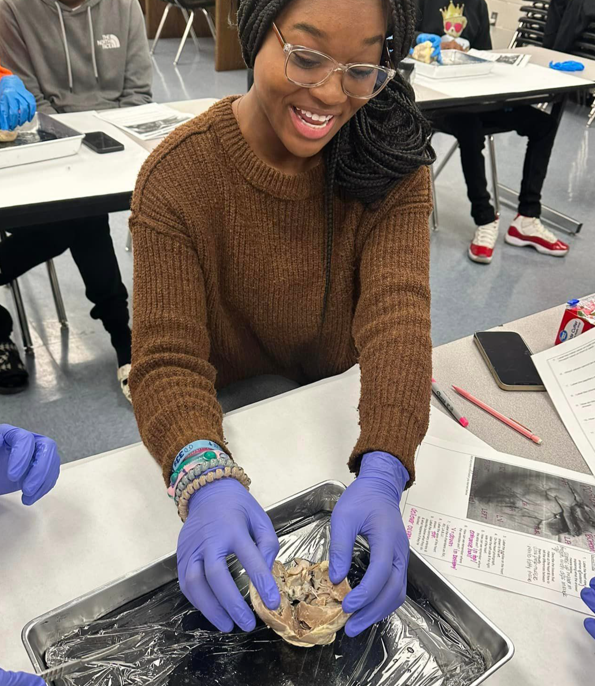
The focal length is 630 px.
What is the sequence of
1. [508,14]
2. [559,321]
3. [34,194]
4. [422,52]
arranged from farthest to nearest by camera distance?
[508,14] → [422,52] → [34,194] → [559,321]

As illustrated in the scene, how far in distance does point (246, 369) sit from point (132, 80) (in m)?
1.54

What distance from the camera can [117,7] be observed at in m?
2.15

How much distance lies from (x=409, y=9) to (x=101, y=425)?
1.47m

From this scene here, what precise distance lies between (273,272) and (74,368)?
129cm

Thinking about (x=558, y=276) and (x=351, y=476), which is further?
(x=558, y=276)

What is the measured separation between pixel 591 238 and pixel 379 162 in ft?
8.69

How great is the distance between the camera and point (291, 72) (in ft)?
2.62

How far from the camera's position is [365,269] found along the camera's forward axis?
3.24 feet

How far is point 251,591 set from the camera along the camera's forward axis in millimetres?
655

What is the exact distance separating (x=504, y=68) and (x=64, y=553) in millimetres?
2884

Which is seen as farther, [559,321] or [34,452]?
[559,321]

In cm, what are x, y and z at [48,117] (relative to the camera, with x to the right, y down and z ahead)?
(-76, -69, 188)

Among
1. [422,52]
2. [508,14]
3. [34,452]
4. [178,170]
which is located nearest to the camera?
[34,452]

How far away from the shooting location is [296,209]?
1.00 m

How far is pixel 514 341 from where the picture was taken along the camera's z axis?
3.76 feet

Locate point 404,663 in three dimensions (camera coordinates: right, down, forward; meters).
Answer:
(0.10, 0.31, 0.61)

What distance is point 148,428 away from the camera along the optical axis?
0.80 meters

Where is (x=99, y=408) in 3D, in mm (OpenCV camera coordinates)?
(-615, 202, 1944)

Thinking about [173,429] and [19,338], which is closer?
[173,429]

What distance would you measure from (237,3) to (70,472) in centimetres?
69

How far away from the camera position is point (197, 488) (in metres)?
0.72

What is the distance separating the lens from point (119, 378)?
203cm
